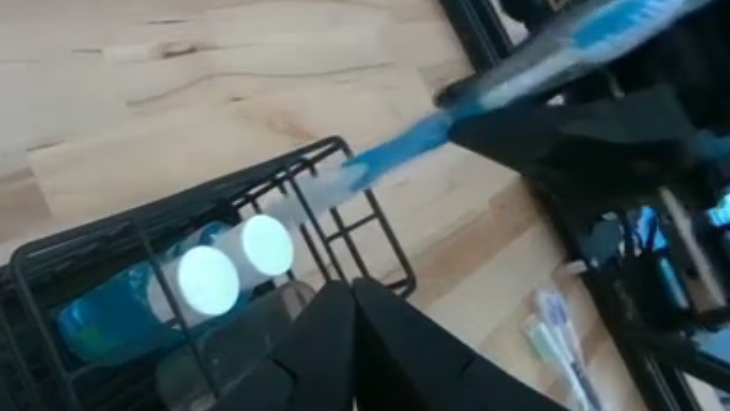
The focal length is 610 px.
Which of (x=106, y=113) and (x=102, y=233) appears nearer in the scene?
(x=102, y=233)

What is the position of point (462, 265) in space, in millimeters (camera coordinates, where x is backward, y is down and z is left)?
(-483, 46, -74)

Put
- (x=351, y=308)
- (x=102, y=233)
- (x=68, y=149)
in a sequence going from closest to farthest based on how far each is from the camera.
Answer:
1. (x=351, y=308)
2. (x=102, y=233)
3. (x=68, y=149)

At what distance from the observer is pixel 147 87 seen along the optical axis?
323 mm

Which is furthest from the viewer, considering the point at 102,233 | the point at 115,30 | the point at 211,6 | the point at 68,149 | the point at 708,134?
the point at 211,6

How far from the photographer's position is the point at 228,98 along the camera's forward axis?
0.365 m

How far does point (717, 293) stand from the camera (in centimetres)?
22.7

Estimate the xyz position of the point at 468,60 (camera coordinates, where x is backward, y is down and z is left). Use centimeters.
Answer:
(-63.2, -14.8, -10.4)

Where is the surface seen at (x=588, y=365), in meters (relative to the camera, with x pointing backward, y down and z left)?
(-0.569, 0.142, -0.198)

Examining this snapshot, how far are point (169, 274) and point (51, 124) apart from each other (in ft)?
0.468

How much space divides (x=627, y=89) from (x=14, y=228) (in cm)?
25.6

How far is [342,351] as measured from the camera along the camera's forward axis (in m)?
0.076

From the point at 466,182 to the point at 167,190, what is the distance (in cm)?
29.4

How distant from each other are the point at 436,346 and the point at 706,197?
0.196m

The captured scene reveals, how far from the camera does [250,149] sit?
14.35 inches

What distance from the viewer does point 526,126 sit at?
0.211 metres

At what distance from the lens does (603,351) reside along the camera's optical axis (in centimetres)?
60.0

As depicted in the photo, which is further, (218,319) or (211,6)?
(211,6)

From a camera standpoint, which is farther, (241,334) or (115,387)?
(115,387)

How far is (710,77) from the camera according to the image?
230 millimetres

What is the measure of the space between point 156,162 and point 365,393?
0.251 meters

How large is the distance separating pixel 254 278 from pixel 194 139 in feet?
0.509

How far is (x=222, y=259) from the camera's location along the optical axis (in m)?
0.193
